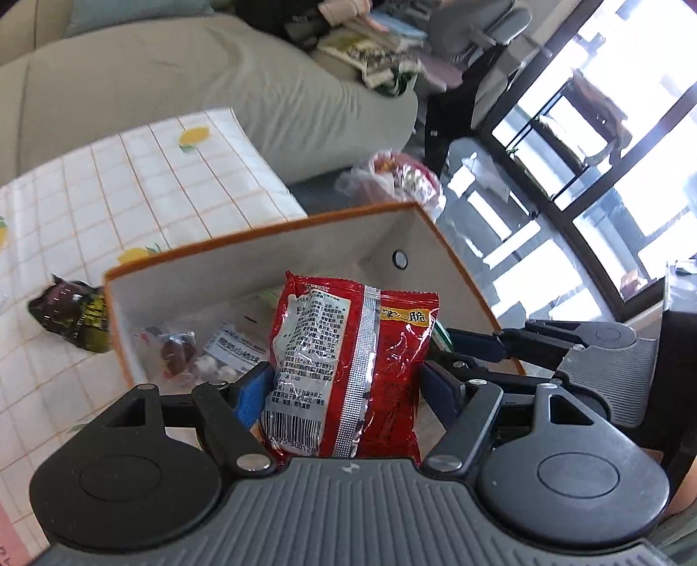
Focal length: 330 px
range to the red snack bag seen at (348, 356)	0.13 m.
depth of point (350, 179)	0.84 m.
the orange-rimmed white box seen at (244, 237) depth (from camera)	0.23 m.
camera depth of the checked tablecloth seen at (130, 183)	0.32 m.
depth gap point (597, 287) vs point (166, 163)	1.40 m.
